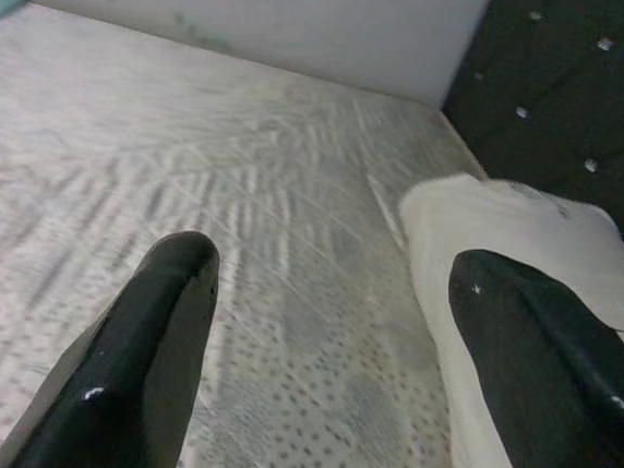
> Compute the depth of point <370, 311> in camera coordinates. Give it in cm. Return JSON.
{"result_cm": 58.6}
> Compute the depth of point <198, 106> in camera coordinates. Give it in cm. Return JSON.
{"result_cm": 91.5}
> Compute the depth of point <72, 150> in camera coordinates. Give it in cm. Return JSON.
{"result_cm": 68.1}
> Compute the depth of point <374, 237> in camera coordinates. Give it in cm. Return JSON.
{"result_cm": 72.5}
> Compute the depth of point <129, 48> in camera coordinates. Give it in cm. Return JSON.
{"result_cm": 106.0}
